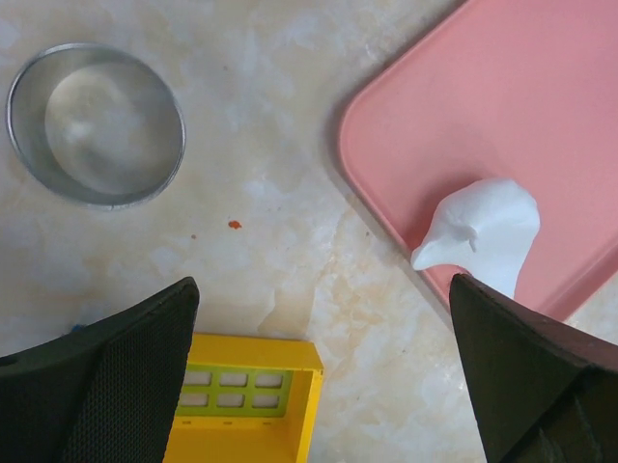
The estimated depth of point <413, 272> from the camera is 11 inches.
The segment joining point <584, 341> and point <278, 233> has a length of 7 inches.
The depth at point <278, 233> is 10 inches.
Of point <271, 246> and point <181, 286>, the shallower in depth is point <181, 286>.
The distance from point <405, 228> to point <365, 24> is 5 inches.
The image puts point <584, 341> at a depth of 3 inches.
The depth at point <365, 24> is 9 inches.
The range from the camera to point <405, 228> is 10 inches.
